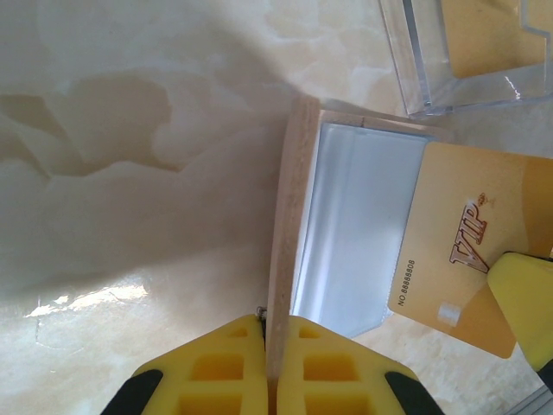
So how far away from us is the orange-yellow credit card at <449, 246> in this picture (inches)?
5.9in.
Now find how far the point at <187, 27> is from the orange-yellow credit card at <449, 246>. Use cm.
13.5cm.
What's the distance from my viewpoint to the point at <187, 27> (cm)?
9.4cm.
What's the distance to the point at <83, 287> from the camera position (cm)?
10.1cm.
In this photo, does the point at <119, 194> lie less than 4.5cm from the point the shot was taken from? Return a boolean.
False
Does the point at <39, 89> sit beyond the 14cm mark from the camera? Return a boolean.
False
